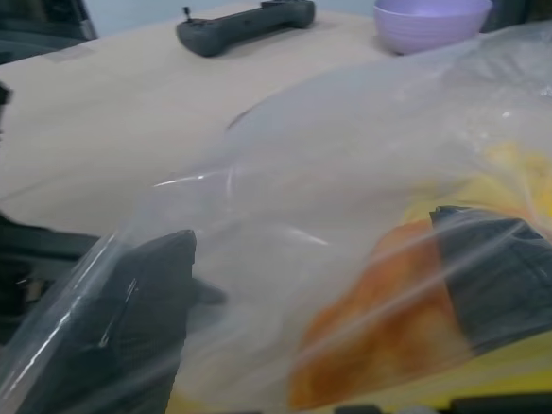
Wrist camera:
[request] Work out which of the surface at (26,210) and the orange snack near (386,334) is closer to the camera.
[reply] the orange snack near (386,334)
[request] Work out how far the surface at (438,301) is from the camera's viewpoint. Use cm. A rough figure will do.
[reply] about 8 cm
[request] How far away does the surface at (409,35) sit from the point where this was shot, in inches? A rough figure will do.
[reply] about 16 in
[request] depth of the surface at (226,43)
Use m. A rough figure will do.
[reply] about 0.48 m
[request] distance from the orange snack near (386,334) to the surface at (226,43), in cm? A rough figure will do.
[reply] about 47 cm
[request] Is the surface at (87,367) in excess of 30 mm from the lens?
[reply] yes
